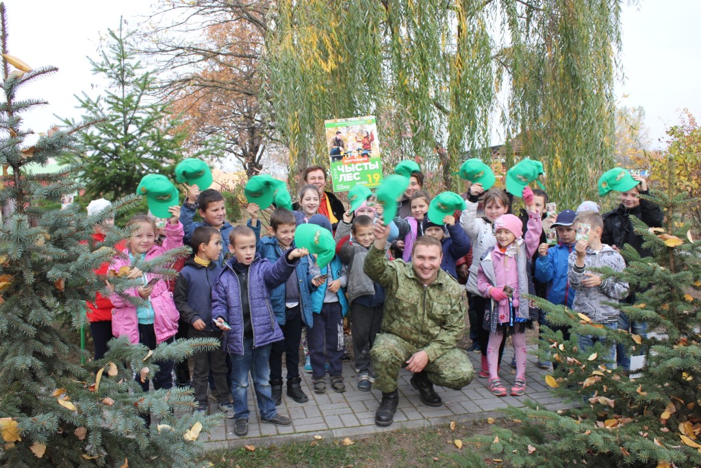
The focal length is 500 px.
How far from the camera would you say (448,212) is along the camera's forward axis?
4.72 metres

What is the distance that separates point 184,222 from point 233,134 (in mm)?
16396

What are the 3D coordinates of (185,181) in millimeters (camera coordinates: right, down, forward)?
(-1498, -473, 4539)

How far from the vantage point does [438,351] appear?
4.25 meters

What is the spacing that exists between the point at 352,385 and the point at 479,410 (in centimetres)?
126

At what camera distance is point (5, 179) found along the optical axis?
230cm

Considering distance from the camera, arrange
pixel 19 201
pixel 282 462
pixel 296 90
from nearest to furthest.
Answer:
pixel 19 201 < pixel 282 462 < pixel 296 90

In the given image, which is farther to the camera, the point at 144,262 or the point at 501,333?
the point at 501,333

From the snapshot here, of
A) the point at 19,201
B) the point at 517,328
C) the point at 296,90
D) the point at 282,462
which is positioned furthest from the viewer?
the point at 296,90

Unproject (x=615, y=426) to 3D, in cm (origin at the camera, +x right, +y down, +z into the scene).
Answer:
(138, 100, 259)

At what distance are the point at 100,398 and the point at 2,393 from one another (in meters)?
0.39

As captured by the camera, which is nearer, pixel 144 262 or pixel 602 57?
pixel 144 262

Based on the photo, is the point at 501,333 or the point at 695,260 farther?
the point at 501,333

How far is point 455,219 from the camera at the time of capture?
16.2ft

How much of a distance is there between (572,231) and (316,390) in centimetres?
295

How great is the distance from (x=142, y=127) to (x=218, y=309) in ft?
11.4

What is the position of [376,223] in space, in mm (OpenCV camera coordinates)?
(182, -73, 3545)

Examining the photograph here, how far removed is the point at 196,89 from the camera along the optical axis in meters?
18.2

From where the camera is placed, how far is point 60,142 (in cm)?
235

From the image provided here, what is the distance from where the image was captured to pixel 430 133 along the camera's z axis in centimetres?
649

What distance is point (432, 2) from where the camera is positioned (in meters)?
6.57

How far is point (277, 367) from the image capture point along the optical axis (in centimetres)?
452

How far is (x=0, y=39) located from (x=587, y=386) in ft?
11.2
